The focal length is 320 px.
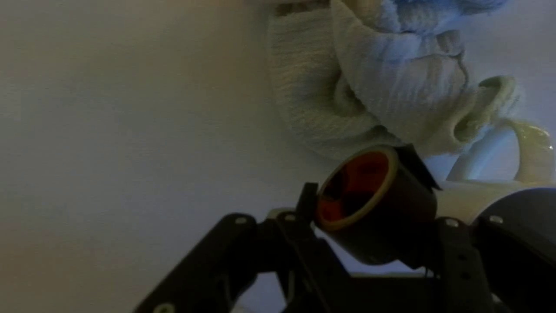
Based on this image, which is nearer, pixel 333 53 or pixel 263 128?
pixel 333 53

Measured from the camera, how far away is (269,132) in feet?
0.814

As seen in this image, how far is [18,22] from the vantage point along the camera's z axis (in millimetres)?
258

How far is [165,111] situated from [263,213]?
0.112 metres

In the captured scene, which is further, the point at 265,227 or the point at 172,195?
the point at 172,195

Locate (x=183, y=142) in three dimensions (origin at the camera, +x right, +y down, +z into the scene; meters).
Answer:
(-0.076, -0.013, 0.253)

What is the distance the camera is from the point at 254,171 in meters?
0.250

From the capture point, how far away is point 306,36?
0.686 ft

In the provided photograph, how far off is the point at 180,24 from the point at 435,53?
186 mm

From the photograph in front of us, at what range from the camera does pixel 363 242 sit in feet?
0.423

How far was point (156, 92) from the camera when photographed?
9.96 inches

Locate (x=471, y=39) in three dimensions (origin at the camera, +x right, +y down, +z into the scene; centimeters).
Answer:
(14.4, -8.9, 23.8)

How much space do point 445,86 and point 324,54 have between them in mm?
75

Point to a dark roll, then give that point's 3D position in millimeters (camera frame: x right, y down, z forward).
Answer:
(400, 218), at (48, 24, 127)

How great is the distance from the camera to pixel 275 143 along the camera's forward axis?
24.8cm

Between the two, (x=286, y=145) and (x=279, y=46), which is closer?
(x=279, y=46)

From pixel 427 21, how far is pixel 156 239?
24.2cm

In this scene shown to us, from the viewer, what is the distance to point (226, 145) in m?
0.251
